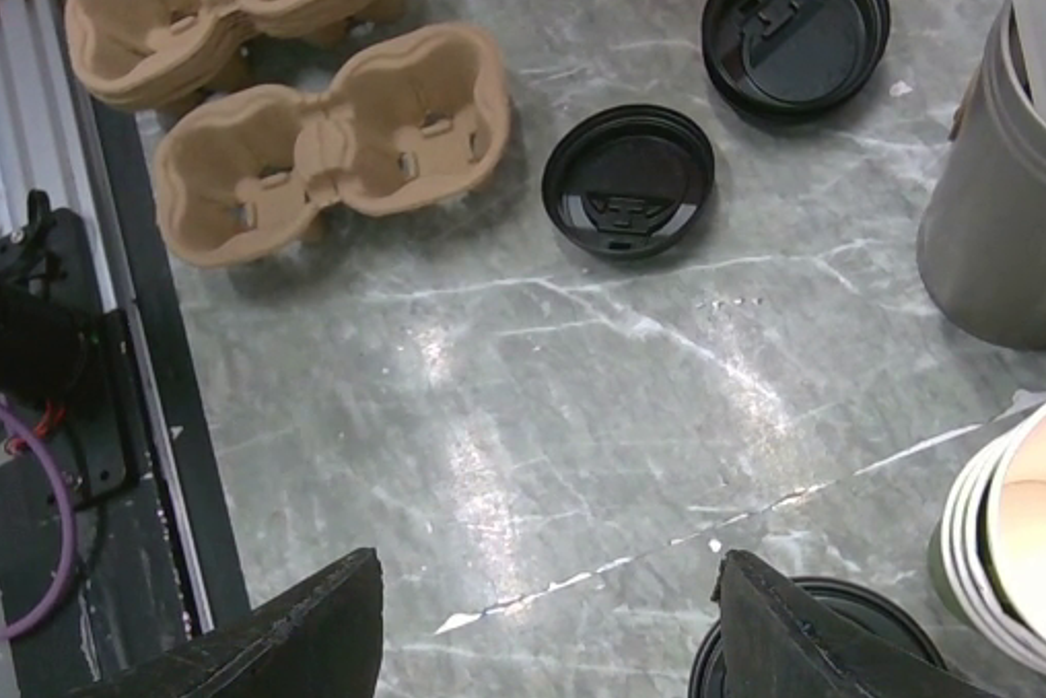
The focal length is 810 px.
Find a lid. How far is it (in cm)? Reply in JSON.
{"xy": [631, 178], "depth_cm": 43.9}
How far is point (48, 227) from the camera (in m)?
0.53
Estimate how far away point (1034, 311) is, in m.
0.35
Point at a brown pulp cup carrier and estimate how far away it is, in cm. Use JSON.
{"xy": [406, 132], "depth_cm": 48.1}
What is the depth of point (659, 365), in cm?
42.6
